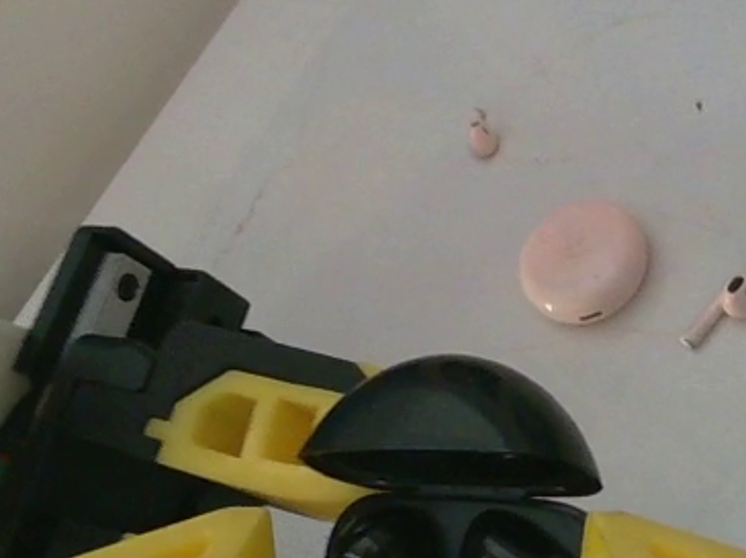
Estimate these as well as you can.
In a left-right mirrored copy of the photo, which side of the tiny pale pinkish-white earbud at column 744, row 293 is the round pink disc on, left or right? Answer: right
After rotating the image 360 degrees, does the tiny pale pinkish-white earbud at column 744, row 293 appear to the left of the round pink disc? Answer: no
